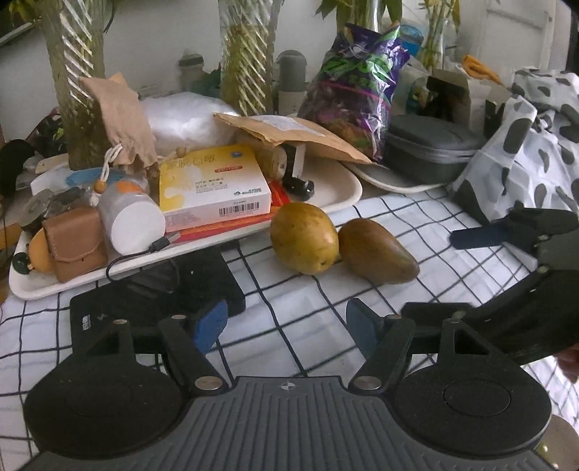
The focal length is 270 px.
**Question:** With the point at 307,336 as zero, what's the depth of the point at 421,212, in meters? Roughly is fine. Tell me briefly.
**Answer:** That's about 0.12 meters.

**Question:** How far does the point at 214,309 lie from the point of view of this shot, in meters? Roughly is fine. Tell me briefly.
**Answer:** About 0.12 meters.

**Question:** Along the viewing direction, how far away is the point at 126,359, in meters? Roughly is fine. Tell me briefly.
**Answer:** The camera is 0.06 meters from the point at 126,359.

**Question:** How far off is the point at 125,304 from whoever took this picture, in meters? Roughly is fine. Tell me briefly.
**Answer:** Roughly 0.18 meters from the viewpoint.

